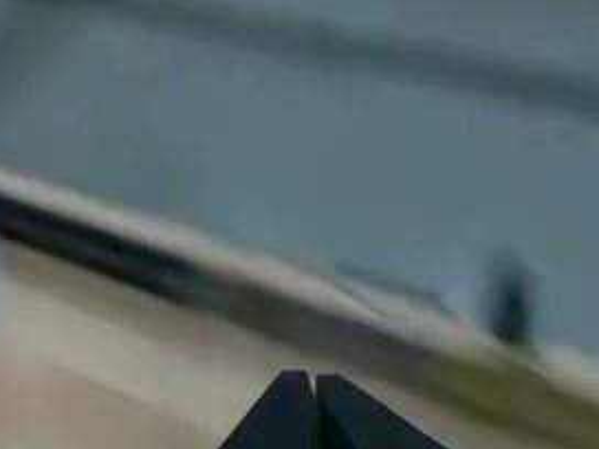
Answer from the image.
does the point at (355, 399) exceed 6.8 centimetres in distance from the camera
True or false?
true

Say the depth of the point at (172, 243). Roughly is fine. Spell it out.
thirty-six centimetres

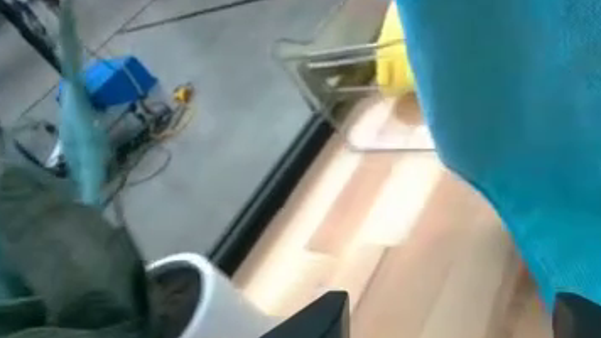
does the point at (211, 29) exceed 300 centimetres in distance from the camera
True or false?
true

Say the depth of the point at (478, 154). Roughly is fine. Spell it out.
twenty-seven centimetres

